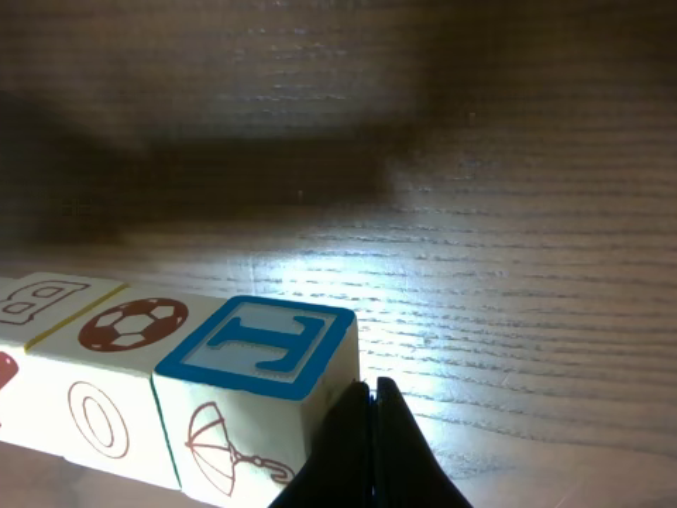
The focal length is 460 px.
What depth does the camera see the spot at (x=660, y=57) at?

approximately 4.5 in

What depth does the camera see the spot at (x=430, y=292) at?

approximately 5.8 in

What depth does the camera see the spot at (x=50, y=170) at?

approximately 6.2 in

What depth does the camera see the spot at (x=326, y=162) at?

approximately 5.5 in

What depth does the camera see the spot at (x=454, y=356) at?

approximately 6.1 in

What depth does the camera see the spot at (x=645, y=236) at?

approximately 5.1 in

